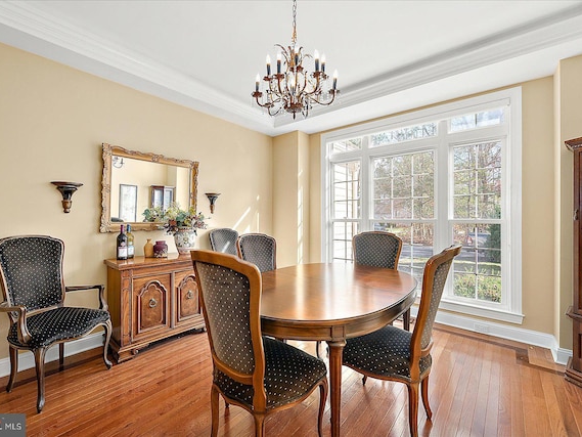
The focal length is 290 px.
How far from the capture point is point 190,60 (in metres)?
2.87

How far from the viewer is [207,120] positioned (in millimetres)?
3799

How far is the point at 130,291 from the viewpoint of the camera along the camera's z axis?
2.58 metres

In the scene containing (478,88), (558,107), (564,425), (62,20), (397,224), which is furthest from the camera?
(397,224)

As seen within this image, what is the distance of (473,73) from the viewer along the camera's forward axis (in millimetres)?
2816

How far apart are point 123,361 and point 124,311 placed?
439 mm

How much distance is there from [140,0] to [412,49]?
2338 millimetres

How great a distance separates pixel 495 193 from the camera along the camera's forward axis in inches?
128

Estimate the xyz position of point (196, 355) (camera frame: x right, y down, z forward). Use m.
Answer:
(-0.89, 1.28, 2.70)

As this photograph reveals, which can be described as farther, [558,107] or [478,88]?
[478,88]

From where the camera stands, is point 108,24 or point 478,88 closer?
point 108,24

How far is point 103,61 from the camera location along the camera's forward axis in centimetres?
256

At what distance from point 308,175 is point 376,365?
3.42 m

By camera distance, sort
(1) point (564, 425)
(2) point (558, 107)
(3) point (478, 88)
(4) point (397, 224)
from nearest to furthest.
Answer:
(1) point (564, 425) < (2) point (558, 107) < (3) point (478, 88) < (4) point (397, 224)

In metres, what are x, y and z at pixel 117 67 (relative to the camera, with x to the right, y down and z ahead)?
(-1.62, -1.40, 2.65)

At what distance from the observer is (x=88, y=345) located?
2738mm

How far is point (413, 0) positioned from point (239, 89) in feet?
6.68

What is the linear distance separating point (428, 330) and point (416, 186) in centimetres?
248

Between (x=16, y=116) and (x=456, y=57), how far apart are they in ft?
12.8

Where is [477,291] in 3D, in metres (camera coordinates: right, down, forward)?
(2.10, 0.82, 3.36)

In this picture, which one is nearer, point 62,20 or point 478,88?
point 62,20

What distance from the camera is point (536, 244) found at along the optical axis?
9.66 ft

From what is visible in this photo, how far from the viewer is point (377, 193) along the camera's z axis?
4.12 meters
